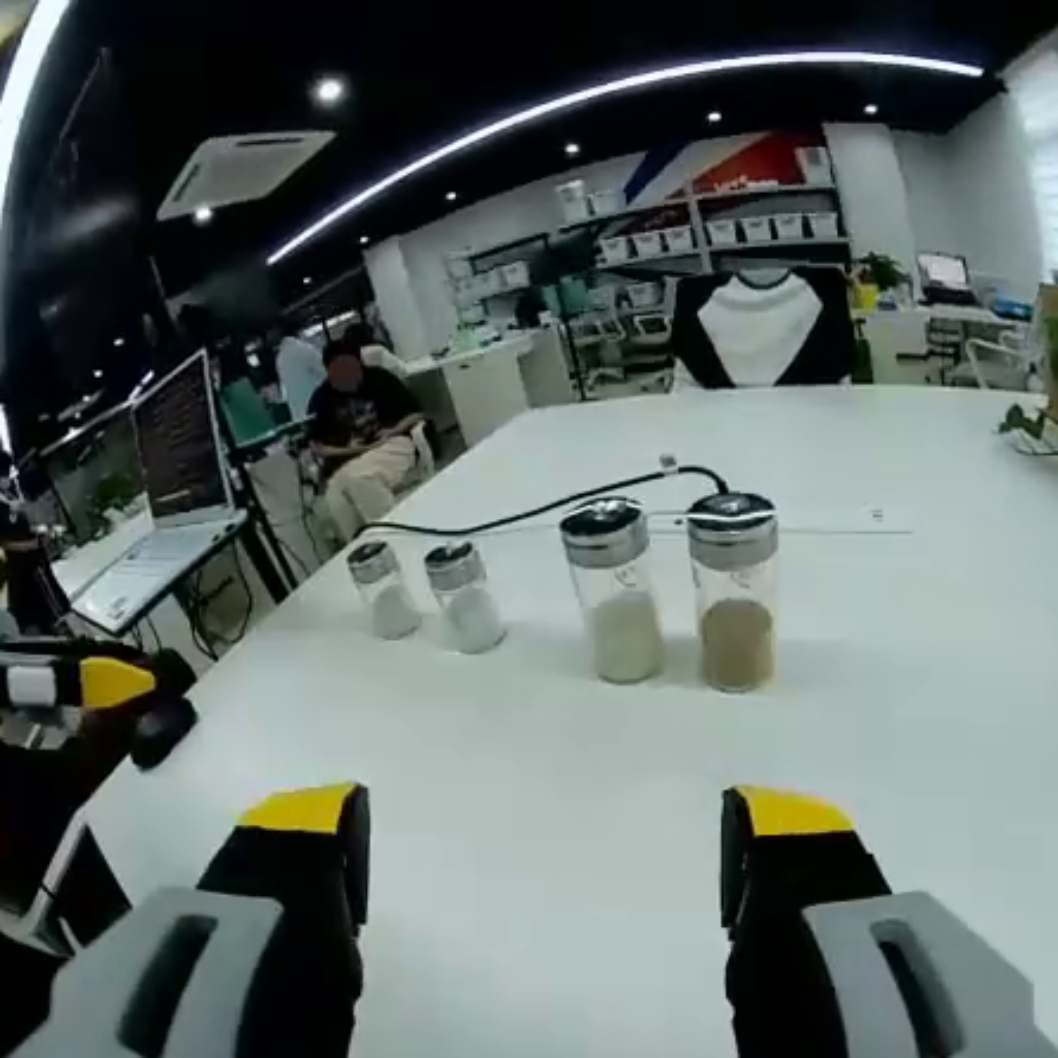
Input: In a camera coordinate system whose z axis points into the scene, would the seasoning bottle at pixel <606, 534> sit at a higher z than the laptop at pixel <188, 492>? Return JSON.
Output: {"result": "no"}
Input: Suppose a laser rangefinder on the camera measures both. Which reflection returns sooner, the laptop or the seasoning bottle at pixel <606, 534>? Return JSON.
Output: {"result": "the seasoning bottle"}
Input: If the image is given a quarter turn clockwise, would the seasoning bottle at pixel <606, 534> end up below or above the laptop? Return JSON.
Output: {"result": "below"}
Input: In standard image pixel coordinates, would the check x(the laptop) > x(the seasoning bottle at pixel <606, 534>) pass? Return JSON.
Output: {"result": "no"}
